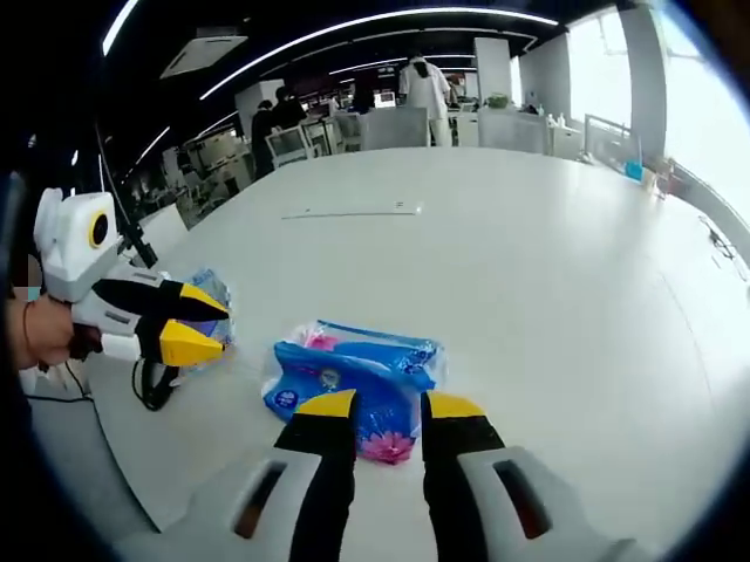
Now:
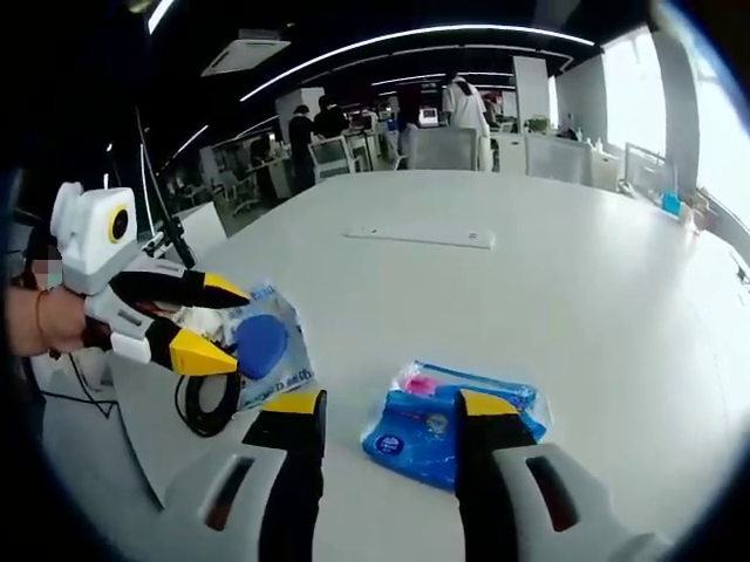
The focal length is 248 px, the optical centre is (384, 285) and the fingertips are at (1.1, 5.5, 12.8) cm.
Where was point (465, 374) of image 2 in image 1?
[369, 331]
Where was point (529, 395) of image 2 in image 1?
[431, 350]
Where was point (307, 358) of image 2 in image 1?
[230, 326]
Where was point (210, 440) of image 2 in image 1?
[159, 413]
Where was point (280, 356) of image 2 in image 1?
[213, 328]
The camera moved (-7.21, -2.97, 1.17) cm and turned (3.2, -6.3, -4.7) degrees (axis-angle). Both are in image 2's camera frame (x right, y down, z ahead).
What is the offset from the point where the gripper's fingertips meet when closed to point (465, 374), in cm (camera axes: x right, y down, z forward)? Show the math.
Same point in image 1: (369, 331)
Lens distortion: too large to triangulate
Depth ≈ 22.2 cm
Right of the camera ≈ 7.9 cm
Down from the camera ≈ 8.7 cm
Offset = (right, down, depth) - fingertips = (7.9, 8.7, 22.2) - (1.1, 5.5, 12.8) = (6.8, 3.2, 9.4) cm
Between the fingers? no
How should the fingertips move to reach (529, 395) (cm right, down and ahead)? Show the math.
Same point in image 1: (431, 350)
Lens distortion: too large to triangulate
Depth ≈ 18.0 cm
Right of the camera ≈ 13.0 cm
Down from the camera ≈ 9.9 cm
Offset = (right, down, depth) - fingertips = (13.0, 9.9, 18.0) - (1.1, 5.5, 12.8) = (11.9, 4.4, 5.2) cm
Between the fingers? no
